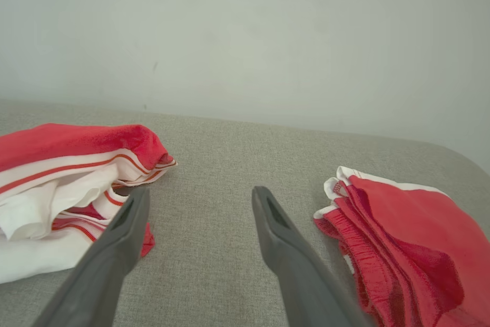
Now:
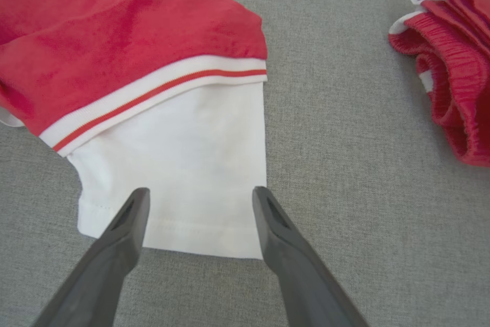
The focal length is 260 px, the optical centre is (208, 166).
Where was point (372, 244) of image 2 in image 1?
out of view
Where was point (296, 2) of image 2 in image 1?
[238, 185]
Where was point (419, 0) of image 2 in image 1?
[333, 193]
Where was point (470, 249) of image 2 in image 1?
out of view
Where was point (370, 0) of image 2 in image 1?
[297, 181]
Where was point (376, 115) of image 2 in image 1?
hidden
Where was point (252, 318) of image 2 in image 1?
out of view
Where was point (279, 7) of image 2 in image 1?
[224, 190]
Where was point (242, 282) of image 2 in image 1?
out of view
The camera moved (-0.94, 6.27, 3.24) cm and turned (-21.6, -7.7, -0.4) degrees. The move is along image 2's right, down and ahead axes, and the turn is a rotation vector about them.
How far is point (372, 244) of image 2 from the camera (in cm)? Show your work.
Match in image 1: out of view, so can't triangulate
Depth ≈ 15.0 cm
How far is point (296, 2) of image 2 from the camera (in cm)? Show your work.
Match in image 1: (238, 185)
Lens distortion: small
With the camera's turn undone = (238, 185) rotated by (21.6, 7.7, 0.4) degrees = (277, 84)
Shift in y = 84 − 2 = 82 px
Pixels from centre = 84 − 166 = -82 px
Depth = (focal length × move down − pixels from centre × move ahead) ÷ shift = (260 × 6.27 − (-82) × 3.24) ÷ 82 = (1630.2 − (-265.68)) ÷ 82 = 1895.88 ÷ 82 = 23.1 cm
